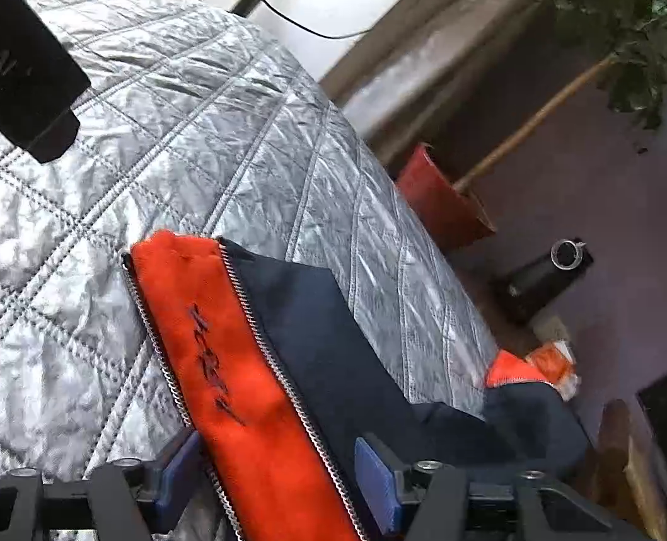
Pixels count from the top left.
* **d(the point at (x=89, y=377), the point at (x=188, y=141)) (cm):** 14.7
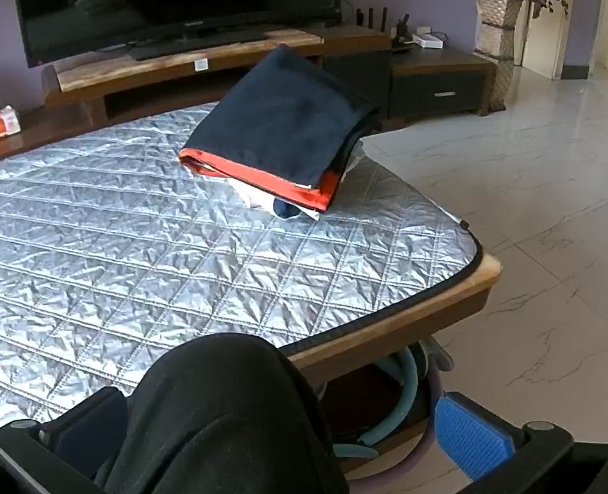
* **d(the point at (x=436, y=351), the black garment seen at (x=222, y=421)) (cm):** 60.1
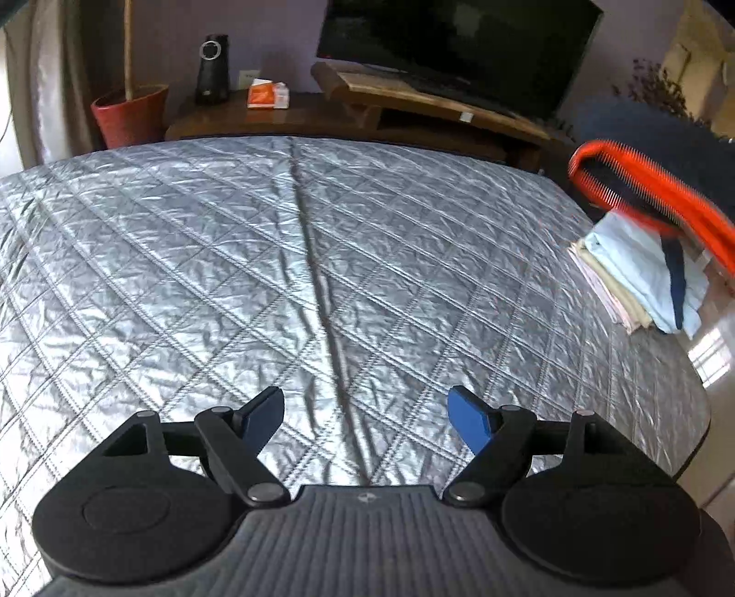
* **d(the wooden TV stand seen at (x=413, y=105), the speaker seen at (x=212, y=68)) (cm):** 65.5
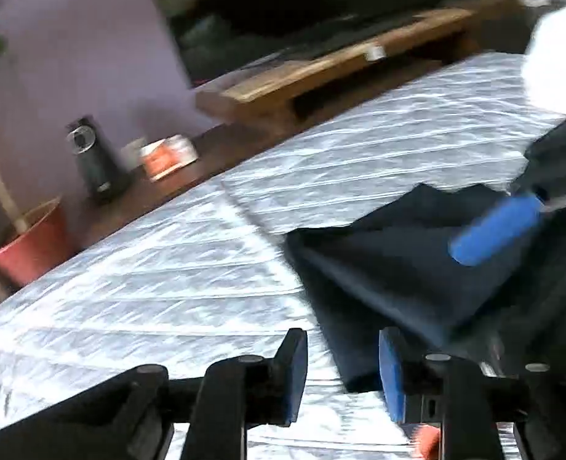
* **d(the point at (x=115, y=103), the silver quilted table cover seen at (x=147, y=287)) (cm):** 106.9
